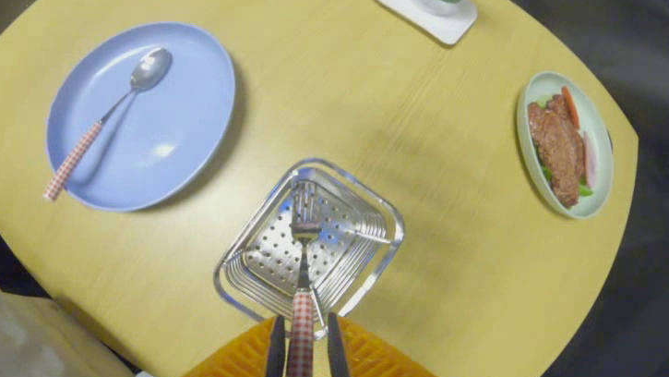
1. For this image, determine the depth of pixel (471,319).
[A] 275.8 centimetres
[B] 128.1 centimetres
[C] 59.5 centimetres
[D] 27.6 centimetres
D
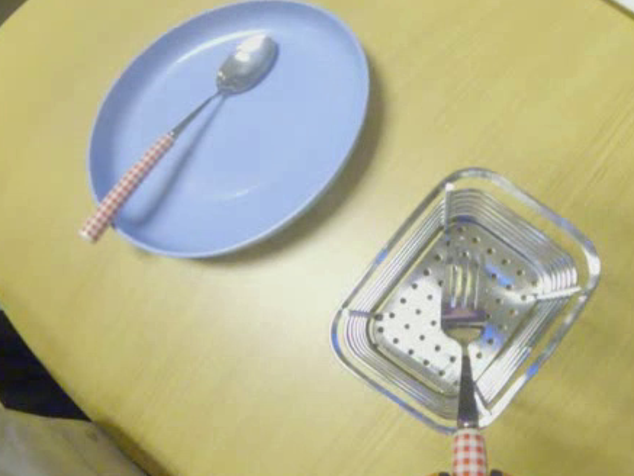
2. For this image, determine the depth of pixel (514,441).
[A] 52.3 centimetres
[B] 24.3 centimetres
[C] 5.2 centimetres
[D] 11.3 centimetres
B
